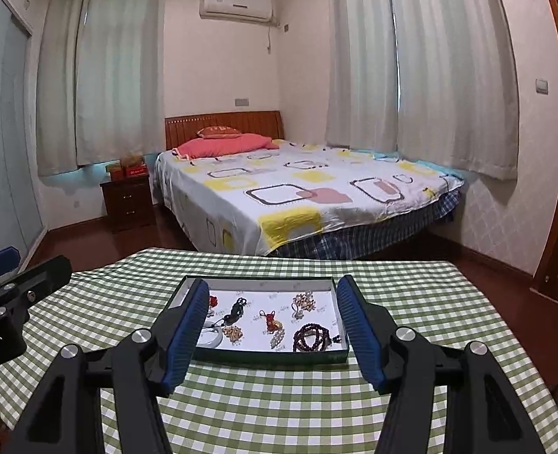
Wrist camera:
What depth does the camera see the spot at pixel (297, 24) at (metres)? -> Roughly 2.324 metres.
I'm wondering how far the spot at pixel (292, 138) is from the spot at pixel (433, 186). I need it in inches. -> Roughly 77.6 inches.
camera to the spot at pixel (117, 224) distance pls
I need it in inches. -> Roughly 81.8 inches.
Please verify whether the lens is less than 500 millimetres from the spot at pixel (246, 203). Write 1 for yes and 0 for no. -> 0
